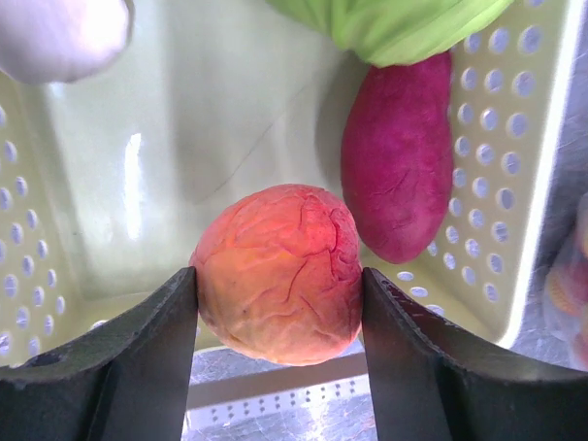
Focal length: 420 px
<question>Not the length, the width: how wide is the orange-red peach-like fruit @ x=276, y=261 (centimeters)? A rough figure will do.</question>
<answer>5 centimeters</answer>
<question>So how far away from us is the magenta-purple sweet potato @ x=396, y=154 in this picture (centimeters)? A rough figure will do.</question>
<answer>18 centimeters</answer>
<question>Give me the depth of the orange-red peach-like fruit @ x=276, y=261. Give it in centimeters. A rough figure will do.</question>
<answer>13 centimeters</answer>
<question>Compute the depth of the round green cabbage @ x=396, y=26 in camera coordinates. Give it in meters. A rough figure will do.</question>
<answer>0.12 meters</answer>
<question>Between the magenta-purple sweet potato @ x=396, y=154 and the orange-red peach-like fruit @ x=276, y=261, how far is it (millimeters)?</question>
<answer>80 millimeters</answer>
